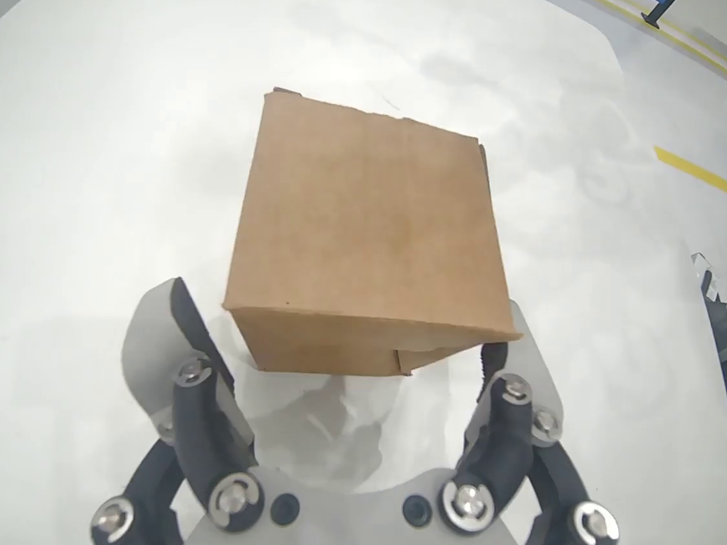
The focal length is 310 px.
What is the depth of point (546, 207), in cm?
23.7
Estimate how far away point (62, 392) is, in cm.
12.4
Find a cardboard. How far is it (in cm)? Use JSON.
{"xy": [368, 261], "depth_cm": 8.2}
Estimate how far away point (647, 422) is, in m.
0.19
